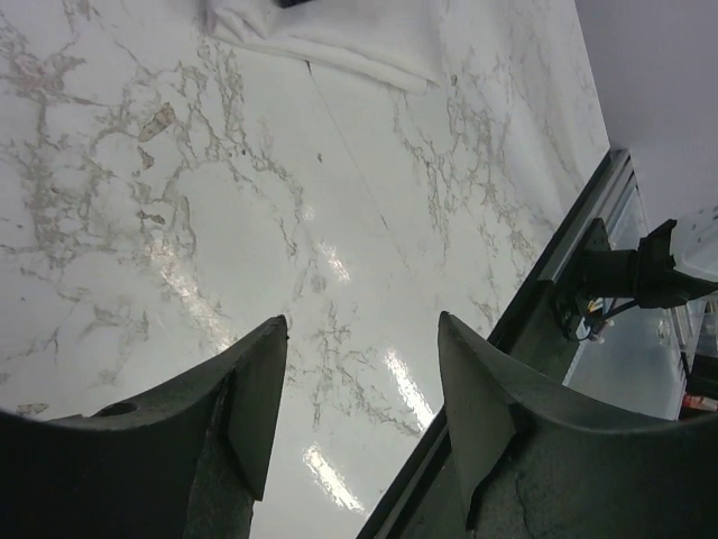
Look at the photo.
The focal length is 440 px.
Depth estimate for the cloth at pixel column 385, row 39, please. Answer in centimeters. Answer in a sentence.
The camera is 31.7cm from the cloth.

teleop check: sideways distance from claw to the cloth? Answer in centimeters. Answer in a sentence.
It comes to 1.7cm right.

